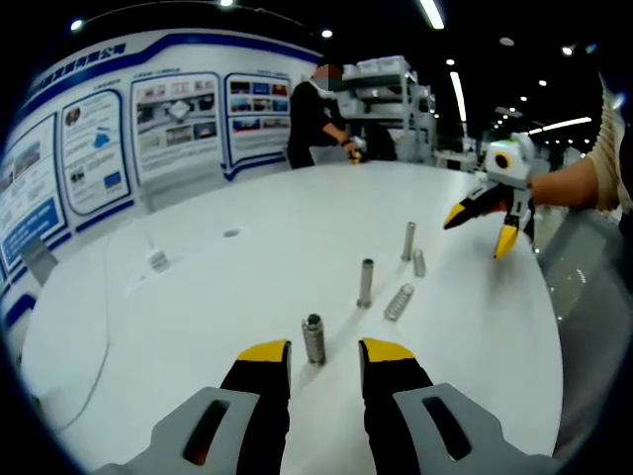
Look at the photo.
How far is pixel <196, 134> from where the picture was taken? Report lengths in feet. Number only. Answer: 5.2
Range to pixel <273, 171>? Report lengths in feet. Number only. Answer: 8.1
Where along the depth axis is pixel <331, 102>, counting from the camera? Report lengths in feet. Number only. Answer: 4.4
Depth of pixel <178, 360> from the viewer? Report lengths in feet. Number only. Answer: 0.5
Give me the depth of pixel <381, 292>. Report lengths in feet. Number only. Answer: 0.8
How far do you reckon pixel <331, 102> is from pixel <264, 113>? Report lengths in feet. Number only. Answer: 3.7
